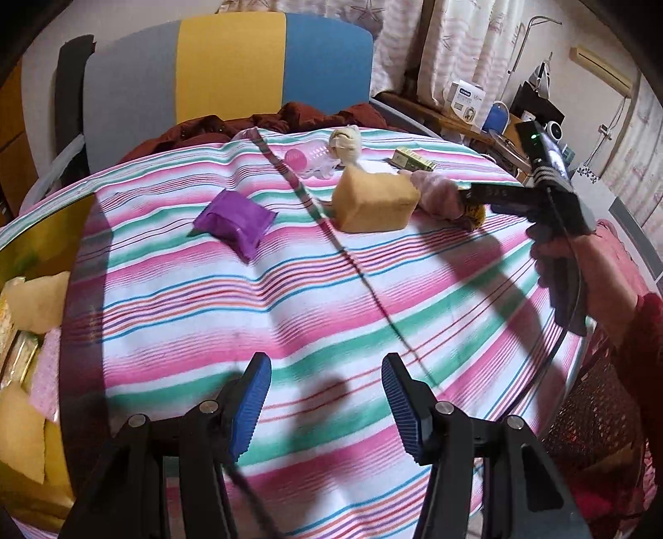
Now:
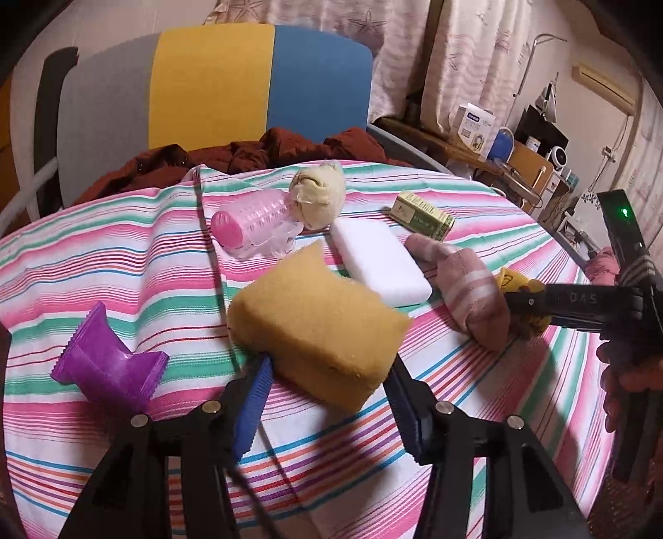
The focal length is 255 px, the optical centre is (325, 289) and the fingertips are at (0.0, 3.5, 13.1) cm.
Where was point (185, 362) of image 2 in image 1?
[286, 217]
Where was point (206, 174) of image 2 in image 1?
[264, 132]
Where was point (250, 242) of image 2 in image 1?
[309, 168]
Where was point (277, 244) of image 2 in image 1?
[325, 170]
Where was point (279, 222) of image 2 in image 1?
[326, 158]
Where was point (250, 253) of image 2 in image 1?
[309, 175]
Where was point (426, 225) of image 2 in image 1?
[415, 168]
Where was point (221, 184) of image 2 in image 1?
[278, 138]
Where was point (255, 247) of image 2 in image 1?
[312, 171]
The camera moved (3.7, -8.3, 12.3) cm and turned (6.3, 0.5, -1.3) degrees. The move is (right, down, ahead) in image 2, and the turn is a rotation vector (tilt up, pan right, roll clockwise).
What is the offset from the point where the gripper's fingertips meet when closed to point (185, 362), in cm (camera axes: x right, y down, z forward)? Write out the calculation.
In image 1: (286, 217)
Lens distortion: too large to triangulate
Depth by eye ≈ 11.9 cm
Right of the camera ≈ -7.6 cm
Down from the camera ≈ 4.0 cm
From the fingertips = (right, down, depth) - fingertips = (-7.6, 4.0, 11.9) - (0.0, 3.5, 13.1) = (-7.6, 0.5, -1.2) cm
Between the fingers? no
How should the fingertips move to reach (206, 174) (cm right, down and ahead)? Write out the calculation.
In image 1: (264, 132)
Lens distortion: too large to triangulate
Depth by eye ≈ 23.9 cm
Right of the camera ≈ -13.1 cm
Down from the camera ≈ -12.7 cm
From the fingertips = (right, down, depth) - fingertips = (-13.1, -12.7, 23.9) - (0.0, 3.5, 13.1) = (-13.1, -16.2, 10.8) cm
Between the fingers? no
